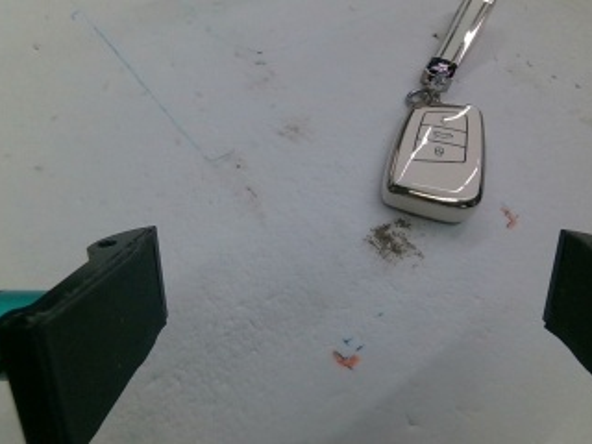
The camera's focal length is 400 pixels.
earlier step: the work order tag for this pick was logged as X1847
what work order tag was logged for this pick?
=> the work order tag was X1847.
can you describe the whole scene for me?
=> a shiny car key fob with a strap lies on a scuffed white surface marked with dark smudges, orange specks and a thin blue line. two black gripper jaws come in from the left and right edges, and a bit of something teal shows at the far left.
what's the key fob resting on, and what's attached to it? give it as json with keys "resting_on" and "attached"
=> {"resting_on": "white surface", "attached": "shiny strap"}
The key fob at pixel (435, 161) vs the silver strap at pixel (467, 23), which is nearer the lens? Answer in a sentence.
=> The key fob is in front.
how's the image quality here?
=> a bit soft and grainy
